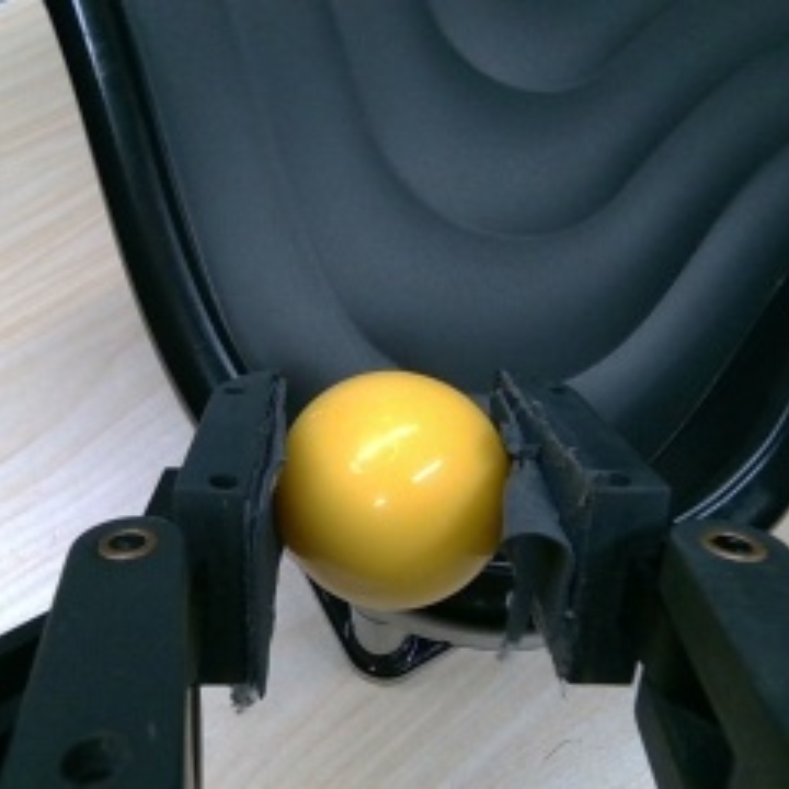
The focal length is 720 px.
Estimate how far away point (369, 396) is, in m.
0.095
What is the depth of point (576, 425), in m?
0.088
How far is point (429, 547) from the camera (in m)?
0.088
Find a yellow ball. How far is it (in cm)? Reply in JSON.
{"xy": [389, 491], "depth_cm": 8.8}
